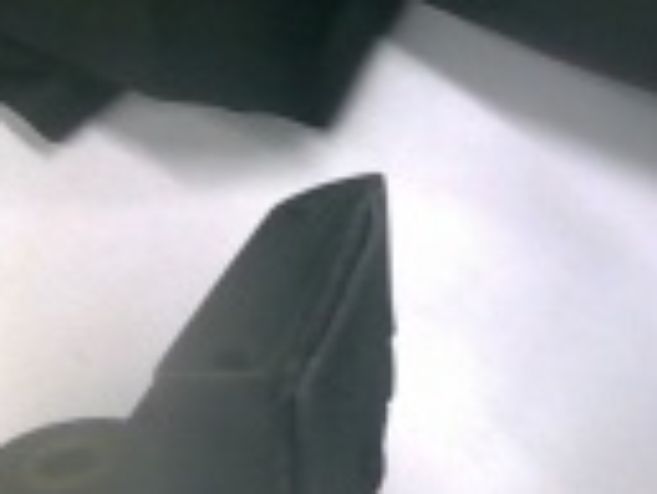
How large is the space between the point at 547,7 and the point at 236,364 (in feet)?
0.32

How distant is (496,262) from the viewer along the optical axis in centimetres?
14.2

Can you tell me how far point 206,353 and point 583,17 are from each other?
9.6cm

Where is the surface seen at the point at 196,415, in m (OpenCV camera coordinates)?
(-0.008, 0.010, 0.071)

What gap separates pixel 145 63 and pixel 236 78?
13 mm

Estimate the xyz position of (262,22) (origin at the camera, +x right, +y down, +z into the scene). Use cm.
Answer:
(-0.9, -3.3, 16.8)

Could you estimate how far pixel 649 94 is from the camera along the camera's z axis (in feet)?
0.49

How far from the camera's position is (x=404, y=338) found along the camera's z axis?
141 mm

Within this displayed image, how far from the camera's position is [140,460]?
6.9 cm

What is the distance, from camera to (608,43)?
15.0 cm

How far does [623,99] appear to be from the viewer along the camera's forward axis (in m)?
0.15

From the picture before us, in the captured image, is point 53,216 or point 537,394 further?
point 53,216

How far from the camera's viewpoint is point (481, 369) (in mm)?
136

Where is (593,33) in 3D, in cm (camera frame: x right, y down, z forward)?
(3.7, -3.0, 15.1)

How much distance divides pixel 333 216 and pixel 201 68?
0.260ft

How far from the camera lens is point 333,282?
0.271 feet

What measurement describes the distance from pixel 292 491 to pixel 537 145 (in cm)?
8.9

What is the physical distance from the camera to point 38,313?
16.1 centimetres
